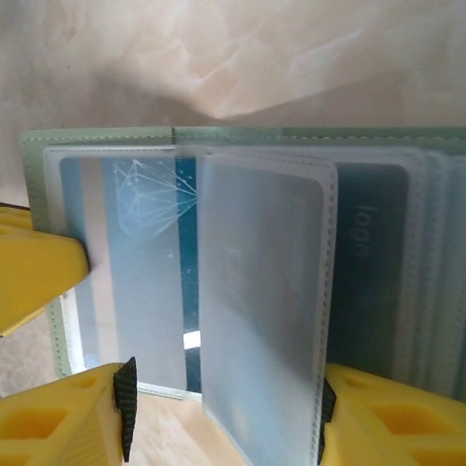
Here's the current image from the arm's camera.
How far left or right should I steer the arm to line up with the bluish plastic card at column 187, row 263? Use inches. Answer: 0.4 in to the left
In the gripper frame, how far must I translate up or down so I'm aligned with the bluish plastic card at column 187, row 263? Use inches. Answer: 0.4 in up
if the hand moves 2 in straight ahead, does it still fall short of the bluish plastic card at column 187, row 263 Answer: No
